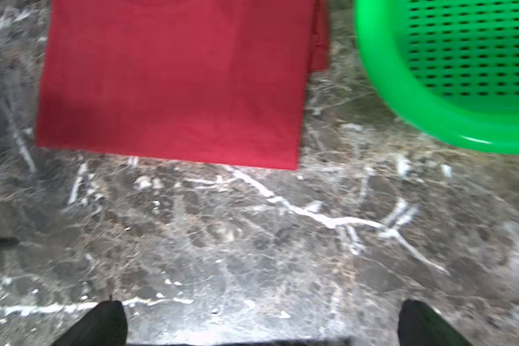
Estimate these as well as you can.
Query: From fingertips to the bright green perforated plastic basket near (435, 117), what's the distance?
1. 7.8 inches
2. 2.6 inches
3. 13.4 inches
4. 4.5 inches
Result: 4.
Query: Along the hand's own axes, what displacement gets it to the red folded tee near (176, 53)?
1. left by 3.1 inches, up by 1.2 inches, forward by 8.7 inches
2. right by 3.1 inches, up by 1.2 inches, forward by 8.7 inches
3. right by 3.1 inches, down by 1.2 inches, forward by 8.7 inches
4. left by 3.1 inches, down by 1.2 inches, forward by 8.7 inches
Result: 1.
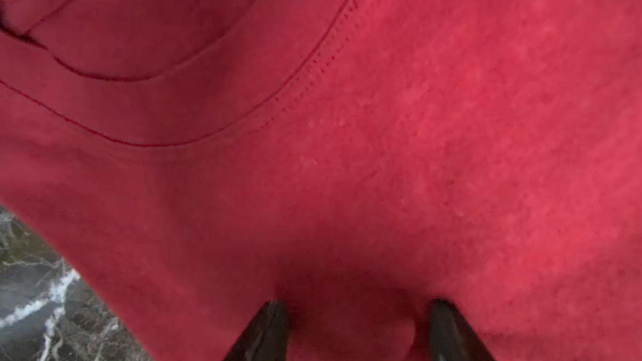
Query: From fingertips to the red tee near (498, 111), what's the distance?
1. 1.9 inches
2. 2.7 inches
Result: 2.
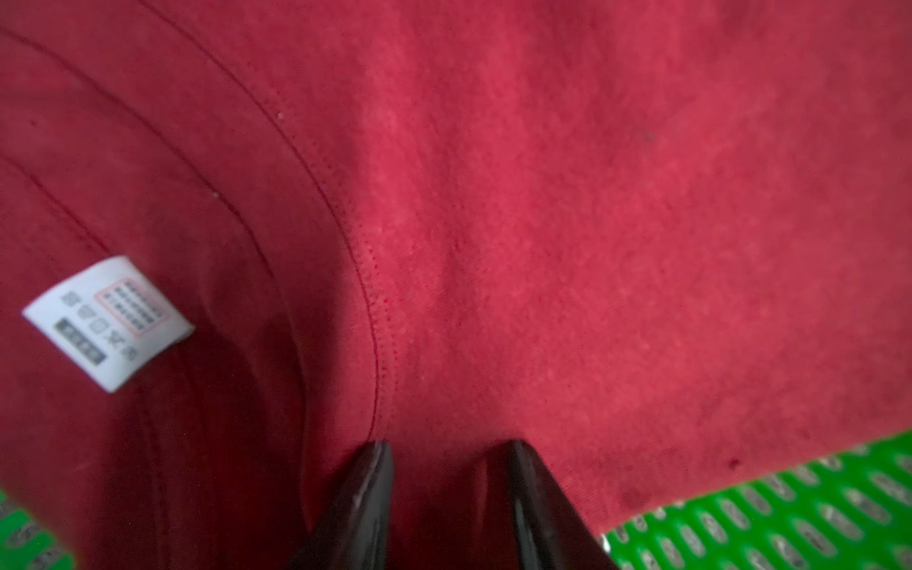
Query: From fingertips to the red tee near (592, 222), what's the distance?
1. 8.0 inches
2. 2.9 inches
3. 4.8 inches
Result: 2.
